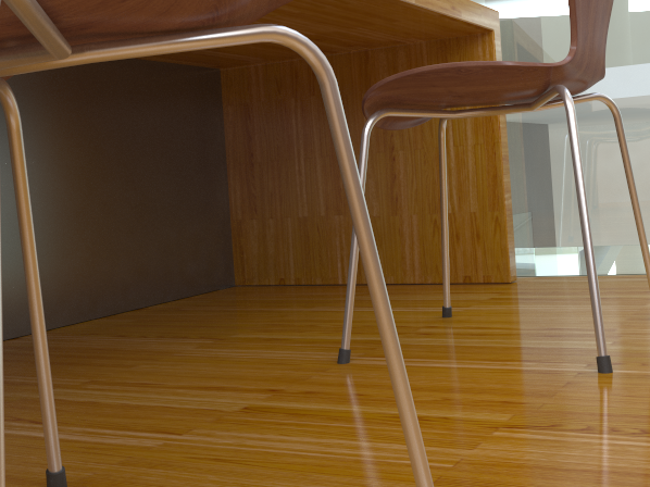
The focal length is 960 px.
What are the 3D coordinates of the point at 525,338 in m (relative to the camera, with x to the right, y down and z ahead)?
(0.30, 0.14, 1.46)

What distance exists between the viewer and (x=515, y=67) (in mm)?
1239

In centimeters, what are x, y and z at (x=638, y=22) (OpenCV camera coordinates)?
(69, -48, 209)

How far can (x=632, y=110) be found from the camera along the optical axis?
6.93 feet

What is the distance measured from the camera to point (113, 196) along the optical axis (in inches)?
81.5

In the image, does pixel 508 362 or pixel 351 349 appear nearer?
pixel 508 362

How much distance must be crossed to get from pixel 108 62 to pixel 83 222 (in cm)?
36

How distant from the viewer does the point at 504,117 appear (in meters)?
2.14

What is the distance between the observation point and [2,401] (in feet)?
1.20

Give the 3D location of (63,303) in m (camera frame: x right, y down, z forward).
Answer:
(-0.52, 0.12, 1.93)

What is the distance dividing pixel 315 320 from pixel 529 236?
0.67 meters

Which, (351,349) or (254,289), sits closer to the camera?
(351,349)

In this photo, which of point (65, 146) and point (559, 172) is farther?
point (559, 172)

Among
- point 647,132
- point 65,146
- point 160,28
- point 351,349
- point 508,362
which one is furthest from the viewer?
point 647,132

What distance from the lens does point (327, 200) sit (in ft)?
7.64

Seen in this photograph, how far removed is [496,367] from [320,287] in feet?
3.57

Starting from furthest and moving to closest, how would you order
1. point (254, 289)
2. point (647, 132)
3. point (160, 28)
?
1. point (254, 289)
2. point (647, 132)
3. point (160, 28)

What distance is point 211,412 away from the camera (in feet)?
3.68

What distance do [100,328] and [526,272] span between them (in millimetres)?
976

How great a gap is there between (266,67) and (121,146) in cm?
47

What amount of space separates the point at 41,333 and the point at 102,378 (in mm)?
557

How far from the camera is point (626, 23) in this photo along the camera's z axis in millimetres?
2099

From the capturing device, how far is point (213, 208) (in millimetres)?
2400
